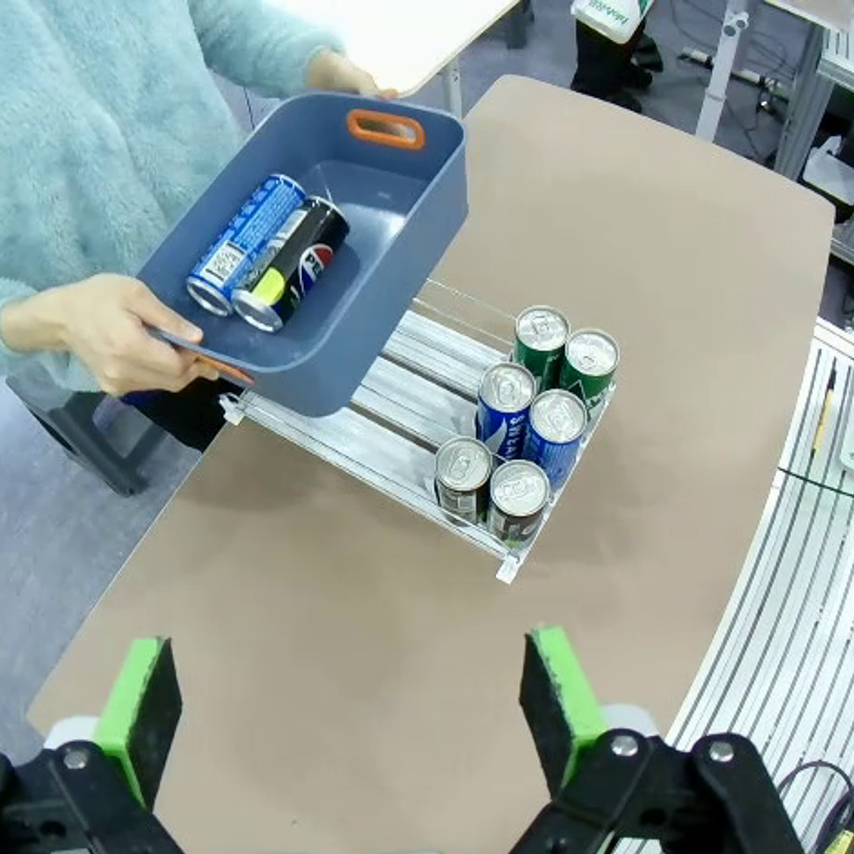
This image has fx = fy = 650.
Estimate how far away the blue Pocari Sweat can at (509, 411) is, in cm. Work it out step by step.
True span ~ 4.6 cm
Edge pixels: (478, 405), (528, 415)
Apparent span = sqrt((528 - 478)**2 + (415 - 405)**2) = 51 px
Distance = focal length * true span / apparent span = 650 * 4.6 / 51 = 58.6 cm
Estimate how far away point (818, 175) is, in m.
1.56
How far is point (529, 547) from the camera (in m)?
0.63
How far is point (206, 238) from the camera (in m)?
0.58
